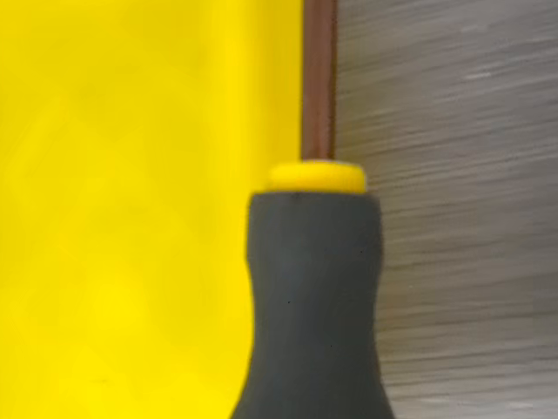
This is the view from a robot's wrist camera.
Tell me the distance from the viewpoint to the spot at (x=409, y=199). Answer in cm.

19.0 cm

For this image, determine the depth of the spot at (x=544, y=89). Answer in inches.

7.0 in

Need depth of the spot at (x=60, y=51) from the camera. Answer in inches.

9.6 in

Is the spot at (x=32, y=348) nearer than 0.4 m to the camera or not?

Yes

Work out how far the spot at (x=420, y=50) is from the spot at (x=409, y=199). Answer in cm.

4.5 cm

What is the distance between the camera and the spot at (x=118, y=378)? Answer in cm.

22.3 cm

